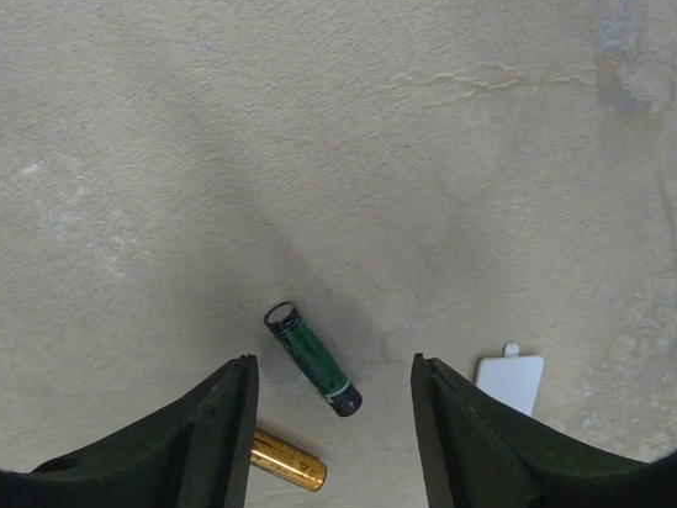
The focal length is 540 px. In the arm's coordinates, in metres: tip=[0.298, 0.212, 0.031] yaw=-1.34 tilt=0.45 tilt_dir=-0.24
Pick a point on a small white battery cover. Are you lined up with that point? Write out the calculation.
Small white battery cover: at (509, 380)
Spot straight below the gripper: (324, 318)
Gap right in the picture ~ 0.065 m
Gap up in the picture ~ -0.031 m
Picture right, in the arm's axes = (cos(yaw), sin(yaw)) = (cos(-1.34), sin(-1.34)) = (0.229, -0.973)
Picture up, in the arm's axes = (-sin(yaw), cos(yaw)) = (0.973, 0.229)
Move = gap right * picture right + gap up * picture up = 0.065 * (0.229, -0.973) + (-0.031) * (0.973, 0.229) = (-0.015, -0.070) m
New position = tip + move = (0.298, 0.212) + (-0.015, -0.070) = (0.283, 0.142) m
Length of the move = sqrt((-0.015)**2 + (-0.070)**2) = 0.072 m
Lined up (within 0.02 m)? 0.072 >= 0.02, so no
